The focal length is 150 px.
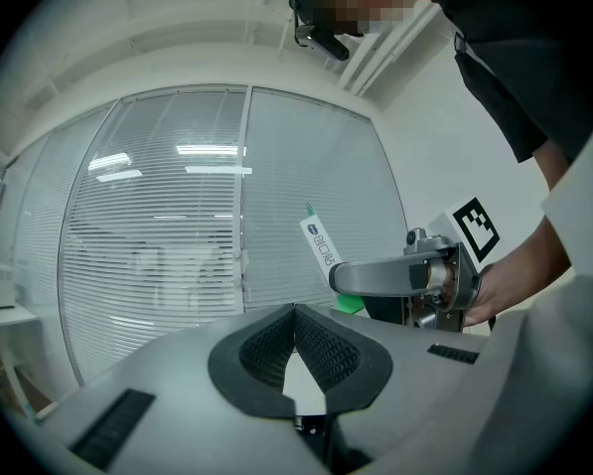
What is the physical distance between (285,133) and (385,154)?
0.917 m

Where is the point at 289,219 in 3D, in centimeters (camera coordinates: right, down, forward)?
(-3.3, -8.7, 69.8)

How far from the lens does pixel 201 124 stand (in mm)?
652

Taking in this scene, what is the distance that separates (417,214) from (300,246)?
0.972 metres

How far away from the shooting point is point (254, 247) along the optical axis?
62.0 centimetres

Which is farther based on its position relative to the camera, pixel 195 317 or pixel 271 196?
pixel 271 196

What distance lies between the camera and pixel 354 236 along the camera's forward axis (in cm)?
79.7

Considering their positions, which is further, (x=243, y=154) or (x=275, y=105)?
(x=275, y=105)

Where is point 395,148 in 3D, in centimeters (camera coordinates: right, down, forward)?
(90.7, -80.8, 110.2)

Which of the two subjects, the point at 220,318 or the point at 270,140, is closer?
the point at 220,318

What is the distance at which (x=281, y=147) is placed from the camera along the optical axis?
77.4 centimetres

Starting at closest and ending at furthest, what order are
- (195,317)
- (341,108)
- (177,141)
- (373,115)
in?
(195,317), (177,141), (341,108), (373,115)

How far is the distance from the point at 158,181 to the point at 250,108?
72.7 centimetres

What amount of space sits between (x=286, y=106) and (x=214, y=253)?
43.01 inches

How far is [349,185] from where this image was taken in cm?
86.9

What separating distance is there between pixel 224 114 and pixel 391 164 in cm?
132.9

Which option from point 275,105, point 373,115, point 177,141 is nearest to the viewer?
point 177,141

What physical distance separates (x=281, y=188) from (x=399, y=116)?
4.791ft

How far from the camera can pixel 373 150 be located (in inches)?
41.91

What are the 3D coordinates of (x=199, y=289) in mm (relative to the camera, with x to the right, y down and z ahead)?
(-385, 209, 515)

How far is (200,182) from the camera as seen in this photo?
1.958 feet

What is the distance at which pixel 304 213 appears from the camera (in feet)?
2.390

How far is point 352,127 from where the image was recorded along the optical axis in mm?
1047
